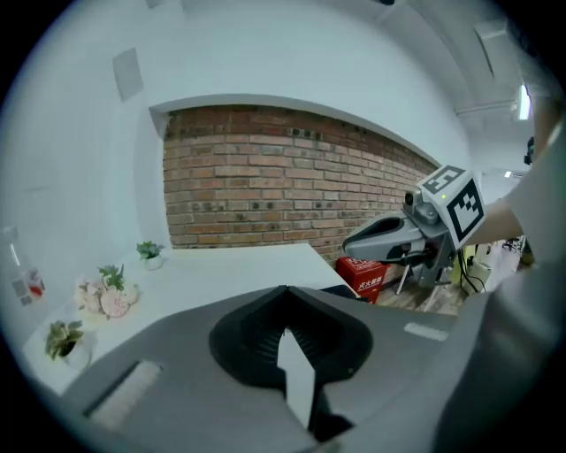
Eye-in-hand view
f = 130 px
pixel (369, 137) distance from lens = 750mm
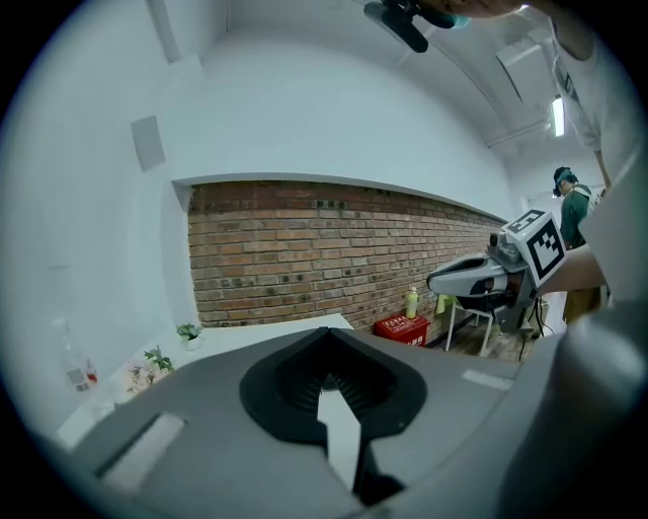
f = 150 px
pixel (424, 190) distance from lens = 929mm
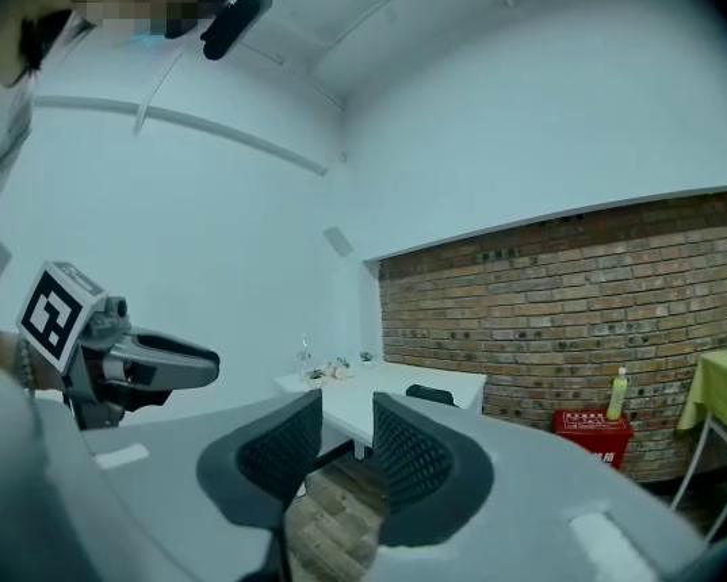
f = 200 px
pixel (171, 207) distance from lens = 686mm
